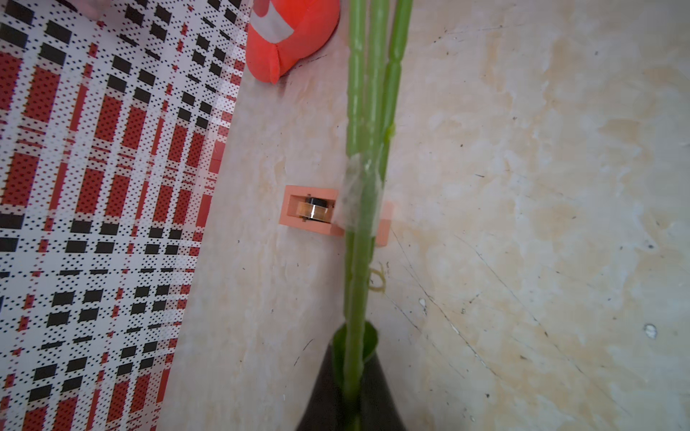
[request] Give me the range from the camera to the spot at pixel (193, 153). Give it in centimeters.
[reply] 50.7cm
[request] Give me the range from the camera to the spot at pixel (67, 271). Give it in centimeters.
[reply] 38.7cm
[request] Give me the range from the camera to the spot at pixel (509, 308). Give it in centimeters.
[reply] 18.9cm
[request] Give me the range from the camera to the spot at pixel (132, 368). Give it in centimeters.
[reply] 47.8cm
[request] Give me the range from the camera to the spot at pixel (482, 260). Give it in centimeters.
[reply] 20.4cm
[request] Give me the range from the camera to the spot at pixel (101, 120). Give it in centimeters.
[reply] 39.0cm
